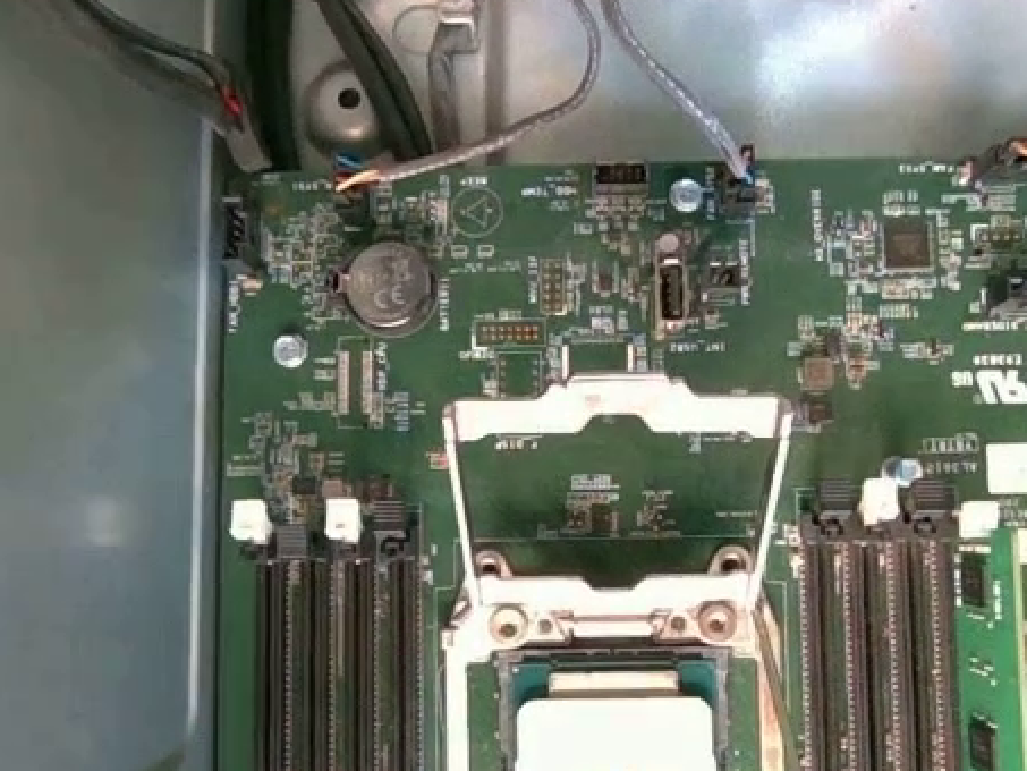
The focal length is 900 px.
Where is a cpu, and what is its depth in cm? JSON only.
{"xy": [608, 756], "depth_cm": 19.4}
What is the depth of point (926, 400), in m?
0.21
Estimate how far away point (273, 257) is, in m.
0.21
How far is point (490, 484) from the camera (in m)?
0.21
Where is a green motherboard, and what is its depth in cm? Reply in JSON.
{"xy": [869, 302], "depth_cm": 21.1}
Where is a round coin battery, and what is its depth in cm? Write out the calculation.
Location: (388, 286)
Edges: (358, 255), (423, 320)
Size in pixels = sqrt((423 - 358)^2 + (320 - 255)^2) = 92 px
Actual size: about 2.1 cm
Depth = focal length * actual size / size in pixels = 900 * 2.1 / 92 = 20.5 cm
